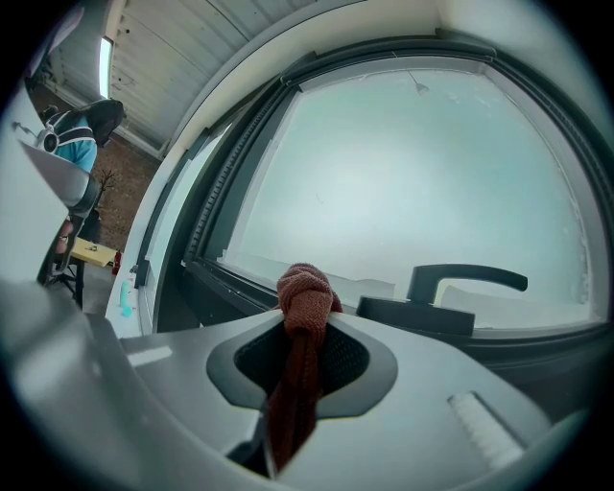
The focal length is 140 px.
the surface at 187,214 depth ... 0.279 m
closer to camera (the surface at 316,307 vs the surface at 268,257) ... the surface at 316,307
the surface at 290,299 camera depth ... 0.091 m
